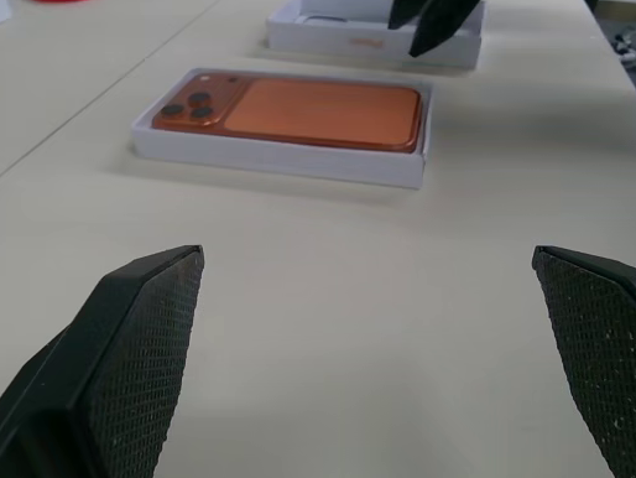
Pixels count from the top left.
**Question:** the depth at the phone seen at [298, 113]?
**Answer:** Depth: 29 centimeters.

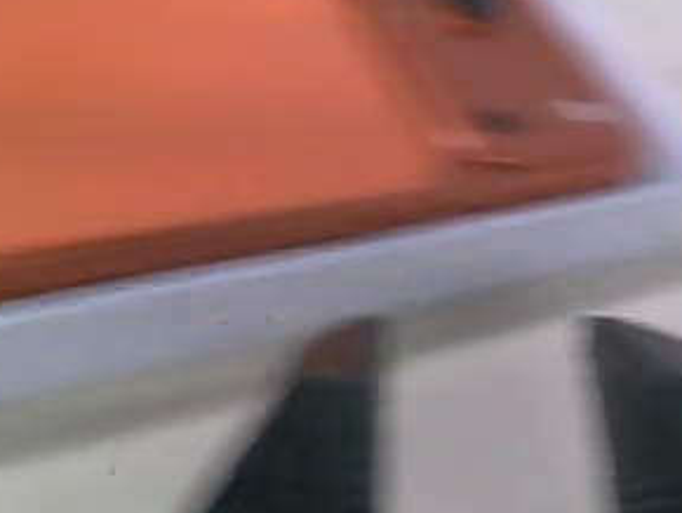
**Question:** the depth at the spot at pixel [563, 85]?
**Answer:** Depth: 19 centimeters.

